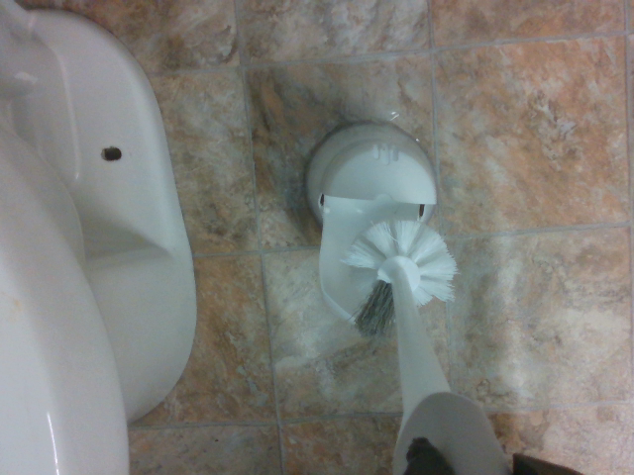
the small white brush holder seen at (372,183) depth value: 45.6 cm
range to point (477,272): 63.3 cm
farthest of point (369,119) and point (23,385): point (369,119)
